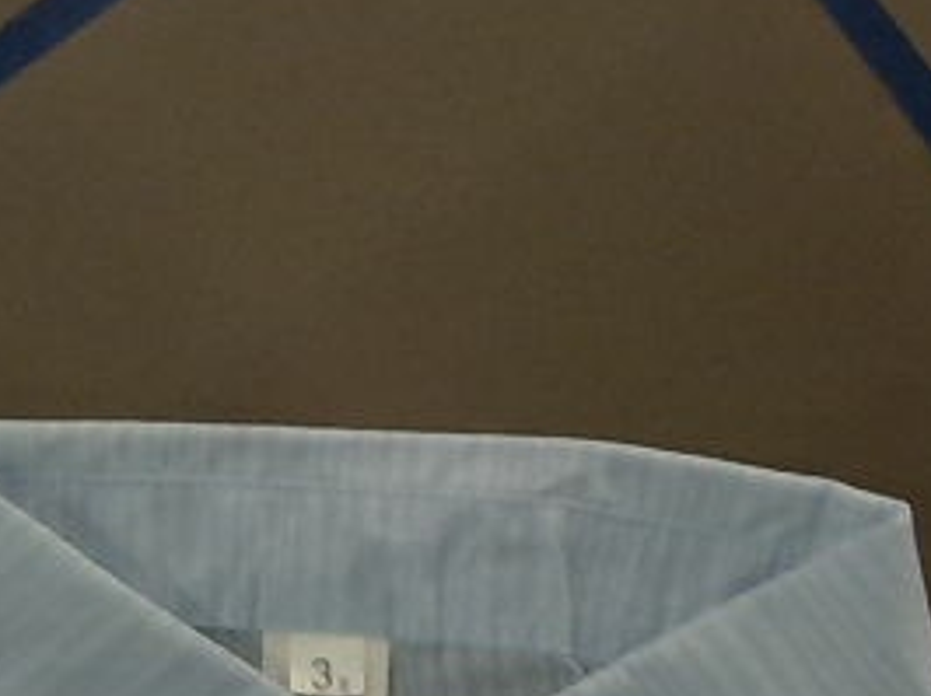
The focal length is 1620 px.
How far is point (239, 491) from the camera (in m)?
0.323
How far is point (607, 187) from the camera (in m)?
0.328
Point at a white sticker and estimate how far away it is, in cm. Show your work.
Pixel: (337, 669)
Opposite edges: (286, 688), (387, 693)
Size in the image = sqrt((387 - 286)^2 + (693 - 688)^2) = 101 px
True size ≈ 2.0 cm
Distance from the camera = focal length * true size / size in the image = 1620 * 2.0 / 101 = 32.1 cm
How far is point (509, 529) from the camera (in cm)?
31.9
